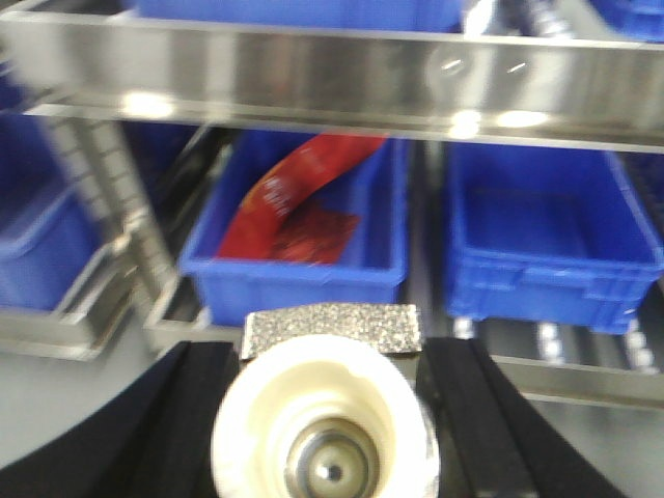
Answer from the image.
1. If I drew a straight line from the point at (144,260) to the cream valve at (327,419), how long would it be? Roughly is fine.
86 centimeters
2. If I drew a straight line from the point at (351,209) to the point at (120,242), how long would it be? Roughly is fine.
47 centimeters
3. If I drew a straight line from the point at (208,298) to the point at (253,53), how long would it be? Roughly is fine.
51 centimeters
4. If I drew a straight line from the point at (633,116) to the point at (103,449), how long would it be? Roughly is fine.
55 centimeters
